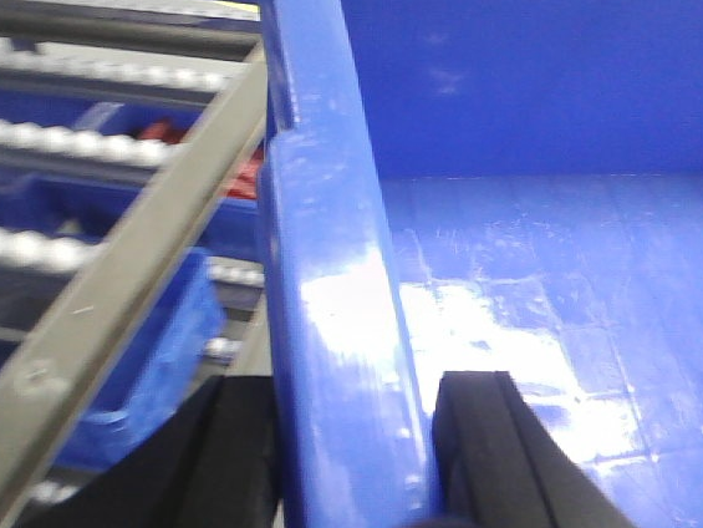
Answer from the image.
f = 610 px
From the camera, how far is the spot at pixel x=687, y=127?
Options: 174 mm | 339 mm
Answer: 339 mm
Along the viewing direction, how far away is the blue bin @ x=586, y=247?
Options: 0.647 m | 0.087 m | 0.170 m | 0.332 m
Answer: 0.332 m
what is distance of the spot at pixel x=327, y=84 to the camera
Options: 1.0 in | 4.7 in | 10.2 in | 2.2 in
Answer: 4.7 in
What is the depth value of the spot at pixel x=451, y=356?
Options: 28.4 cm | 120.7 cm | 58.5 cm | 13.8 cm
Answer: 28.4 cm
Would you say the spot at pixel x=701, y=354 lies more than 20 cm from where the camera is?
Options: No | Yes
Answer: Yes
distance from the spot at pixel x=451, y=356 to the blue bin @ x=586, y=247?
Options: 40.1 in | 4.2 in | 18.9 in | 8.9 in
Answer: 4.2 in
